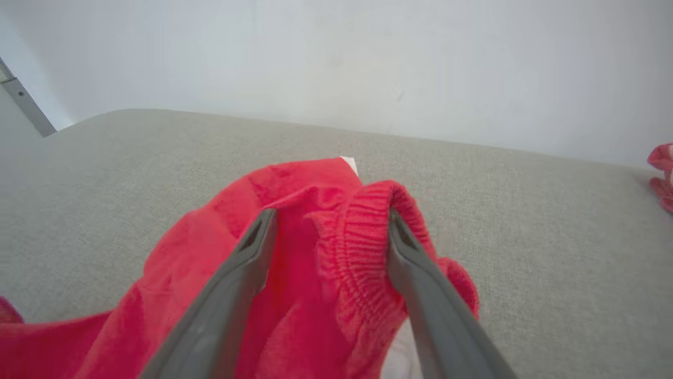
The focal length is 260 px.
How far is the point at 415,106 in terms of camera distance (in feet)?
1.534

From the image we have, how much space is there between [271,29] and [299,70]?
0.084 meters

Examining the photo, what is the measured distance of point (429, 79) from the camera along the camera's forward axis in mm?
435

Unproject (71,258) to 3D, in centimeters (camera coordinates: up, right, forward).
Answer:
(-4.0, -21.1, 19.8)

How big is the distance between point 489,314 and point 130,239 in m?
0.268

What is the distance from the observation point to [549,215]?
21.4 cm

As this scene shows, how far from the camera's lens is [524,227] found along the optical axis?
0.204m

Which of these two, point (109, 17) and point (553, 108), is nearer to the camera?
point (553, 108)

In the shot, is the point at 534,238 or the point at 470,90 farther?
the point at 470,90

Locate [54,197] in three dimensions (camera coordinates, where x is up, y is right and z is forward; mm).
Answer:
(13, -298, 262)

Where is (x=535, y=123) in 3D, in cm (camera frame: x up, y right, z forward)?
(14.1, 32.8, 42.0)

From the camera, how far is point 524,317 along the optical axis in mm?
150

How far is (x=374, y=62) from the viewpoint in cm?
44.7

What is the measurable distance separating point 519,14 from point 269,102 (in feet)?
1.486

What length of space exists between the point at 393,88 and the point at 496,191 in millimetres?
302

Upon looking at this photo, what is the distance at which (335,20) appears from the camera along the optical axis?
42.8 centimetres

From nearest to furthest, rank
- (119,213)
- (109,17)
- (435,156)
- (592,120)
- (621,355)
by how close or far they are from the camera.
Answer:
(621,355)
(119,213)
(435,156)
(592,120)
(109,17)

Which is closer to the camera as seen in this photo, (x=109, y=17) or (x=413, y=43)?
(x=413, y=43)

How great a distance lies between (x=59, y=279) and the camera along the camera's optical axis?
18.5cm

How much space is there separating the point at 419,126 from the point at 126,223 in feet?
1.513

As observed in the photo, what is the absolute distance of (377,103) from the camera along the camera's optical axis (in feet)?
1.597

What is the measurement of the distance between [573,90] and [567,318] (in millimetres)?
399

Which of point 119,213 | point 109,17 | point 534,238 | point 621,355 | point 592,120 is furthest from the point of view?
point 109,17
